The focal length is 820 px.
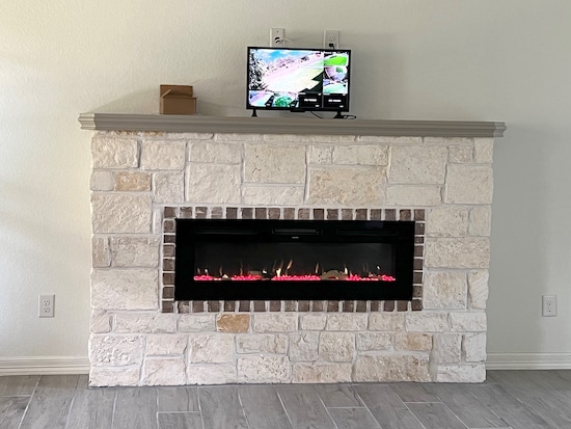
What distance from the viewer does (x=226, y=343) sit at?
160 inches

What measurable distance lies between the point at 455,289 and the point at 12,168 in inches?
91.2

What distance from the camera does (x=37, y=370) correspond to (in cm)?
422

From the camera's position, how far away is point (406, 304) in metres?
4.16

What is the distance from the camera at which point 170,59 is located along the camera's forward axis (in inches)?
164

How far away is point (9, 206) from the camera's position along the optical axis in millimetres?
4152

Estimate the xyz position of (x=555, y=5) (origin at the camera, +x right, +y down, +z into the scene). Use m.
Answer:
(1.45, -1.12, 4.34)

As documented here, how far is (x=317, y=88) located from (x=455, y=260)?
1117 mm

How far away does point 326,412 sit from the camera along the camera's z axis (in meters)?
3.67

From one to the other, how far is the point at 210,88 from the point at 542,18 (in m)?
1.81

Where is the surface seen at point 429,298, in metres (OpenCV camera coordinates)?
(0.73, 0.43, 4.17)

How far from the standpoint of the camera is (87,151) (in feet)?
13.6

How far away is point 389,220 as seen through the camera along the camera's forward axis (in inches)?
162

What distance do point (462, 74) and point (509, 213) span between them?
2.60ft

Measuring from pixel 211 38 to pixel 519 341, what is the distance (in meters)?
2.33

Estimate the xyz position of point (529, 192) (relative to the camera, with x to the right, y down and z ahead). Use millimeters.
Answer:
(1326, -118, 4423)

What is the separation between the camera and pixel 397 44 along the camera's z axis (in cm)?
427

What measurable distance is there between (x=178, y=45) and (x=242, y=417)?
6.13ft
